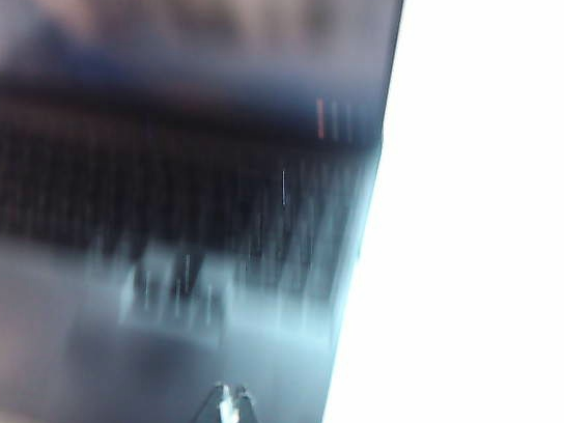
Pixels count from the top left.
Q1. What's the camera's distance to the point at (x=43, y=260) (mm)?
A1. 317 millimetres

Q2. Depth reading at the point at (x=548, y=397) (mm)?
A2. 266 millimetres

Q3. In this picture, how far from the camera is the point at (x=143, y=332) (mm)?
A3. 286 millimetres

